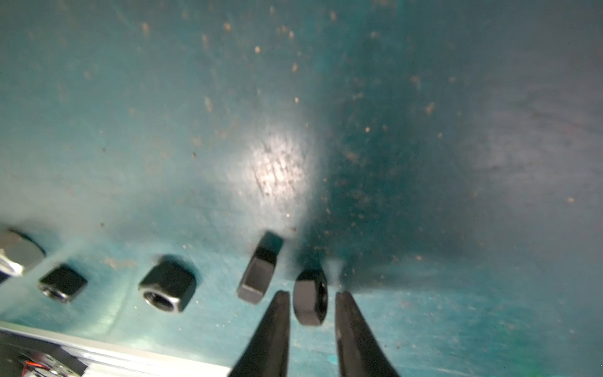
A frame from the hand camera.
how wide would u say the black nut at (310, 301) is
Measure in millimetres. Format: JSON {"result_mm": 15}
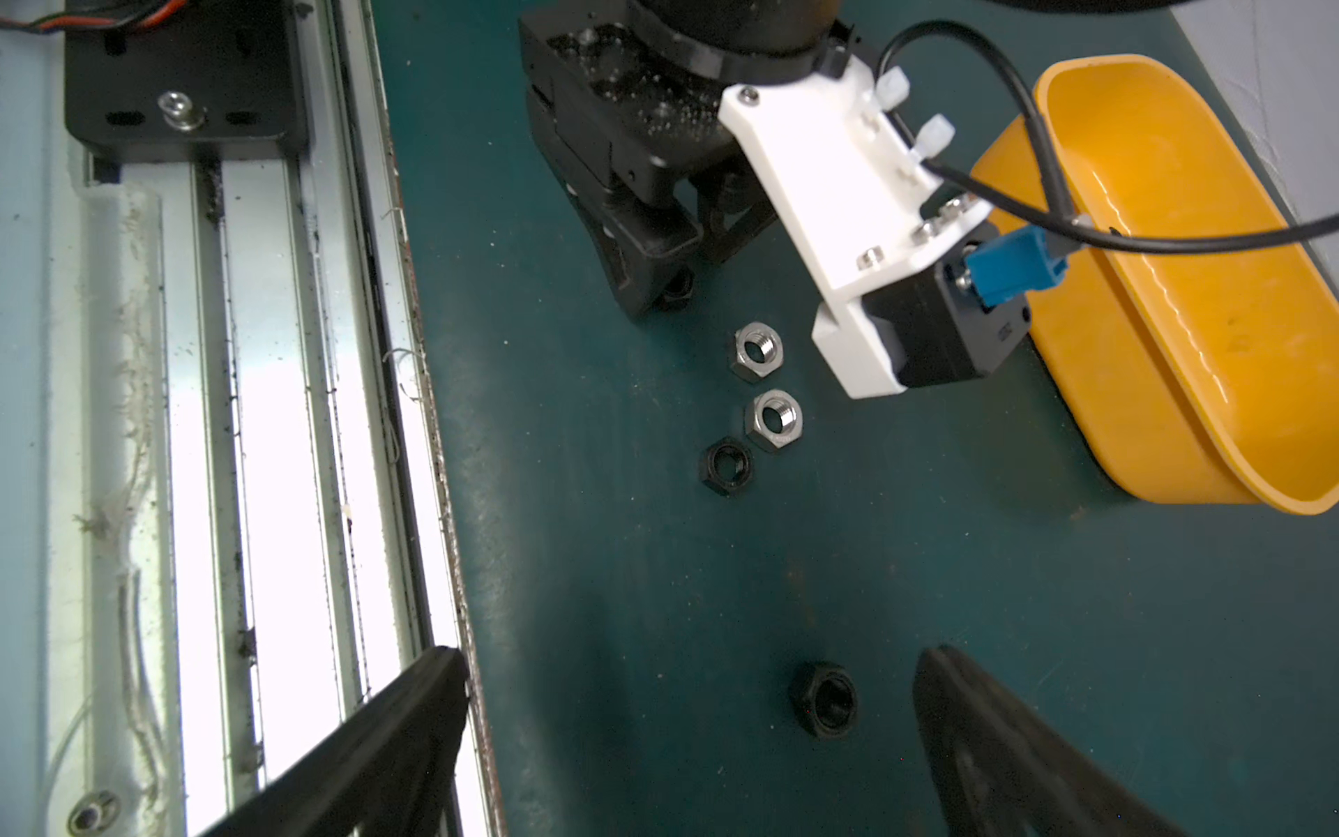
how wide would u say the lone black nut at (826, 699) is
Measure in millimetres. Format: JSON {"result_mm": 28}
